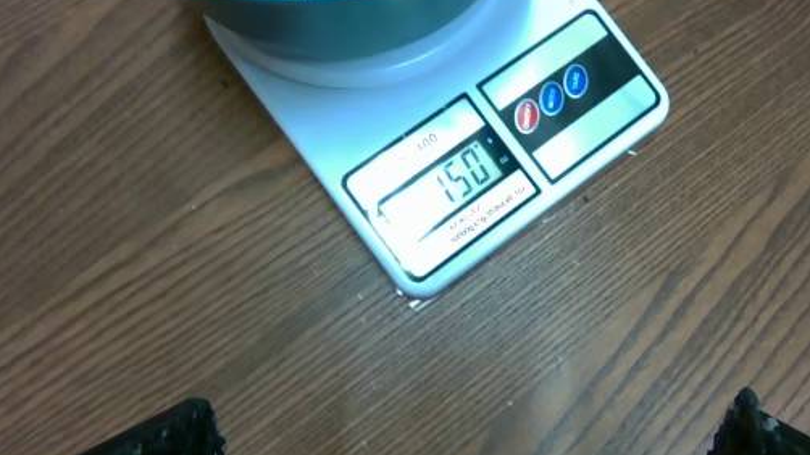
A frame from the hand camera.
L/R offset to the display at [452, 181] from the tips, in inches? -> Left 0.4 in.
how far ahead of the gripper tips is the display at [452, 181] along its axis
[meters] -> 0.144 m.
